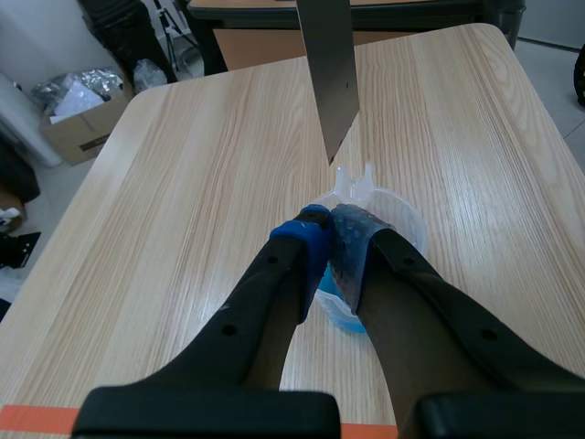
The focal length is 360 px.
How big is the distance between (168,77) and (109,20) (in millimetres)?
408

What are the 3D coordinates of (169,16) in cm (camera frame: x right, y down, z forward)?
(-76.0, -126.8, 214.7)

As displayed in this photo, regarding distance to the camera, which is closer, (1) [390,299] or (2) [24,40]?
(1) [390,299]

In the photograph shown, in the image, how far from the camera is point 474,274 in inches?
11.67

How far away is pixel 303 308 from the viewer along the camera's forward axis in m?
0.112

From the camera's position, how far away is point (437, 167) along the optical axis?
37.6 cm

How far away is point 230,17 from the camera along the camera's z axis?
2.842 feet

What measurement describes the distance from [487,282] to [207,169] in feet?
1.139

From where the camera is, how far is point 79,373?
0.330 meters

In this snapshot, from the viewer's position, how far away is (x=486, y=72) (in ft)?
1.480

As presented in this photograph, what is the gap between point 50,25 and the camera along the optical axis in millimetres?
1949

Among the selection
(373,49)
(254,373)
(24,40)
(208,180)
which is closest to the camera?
(254,373)

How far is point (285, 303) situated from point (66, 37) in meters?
2.556

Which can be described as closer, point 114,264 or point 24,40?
point 114,264

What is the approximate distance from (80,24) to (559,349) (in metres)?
2.566

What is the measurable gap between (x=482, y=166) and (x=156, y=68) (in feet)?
7.175

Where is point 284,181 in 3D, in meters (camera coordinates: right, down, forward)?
(-0.013, -0.052, 0.421)

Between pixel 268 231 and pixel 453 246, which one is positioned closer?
pixel 453 246

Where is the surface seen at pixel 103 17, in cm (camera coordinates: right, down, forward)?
(-101.9, -110.6, 188.8)

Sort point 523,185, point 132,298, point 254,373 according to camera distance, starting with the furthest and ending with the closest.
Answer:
point 132,298 → point 523,185 → point 254,373

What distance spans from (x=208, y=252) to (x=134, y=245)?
0.101 m

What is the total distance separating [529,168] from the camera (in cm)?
34.8

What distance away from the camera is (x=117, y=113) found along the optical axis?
189.2cm
